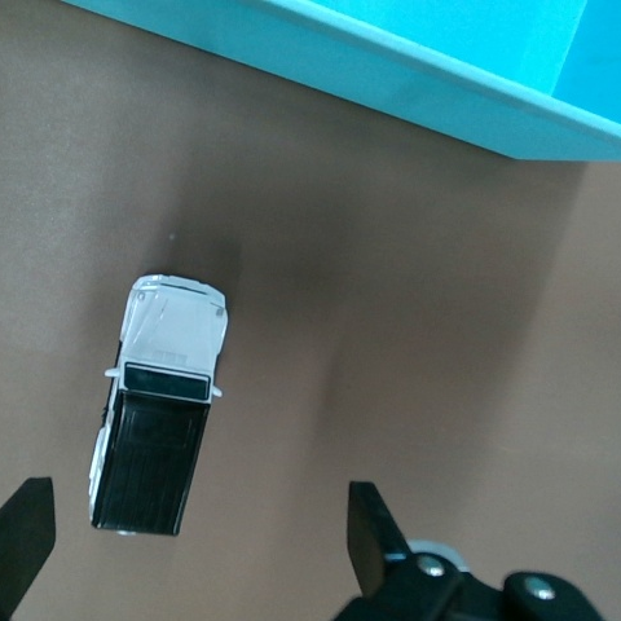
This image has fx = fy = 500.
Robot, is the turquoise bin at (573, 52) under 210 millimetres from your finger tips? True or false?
false
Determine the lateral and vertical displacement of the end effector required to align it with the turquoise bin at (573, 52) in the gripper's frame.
196 millimetres to the right / 189 millimetres up
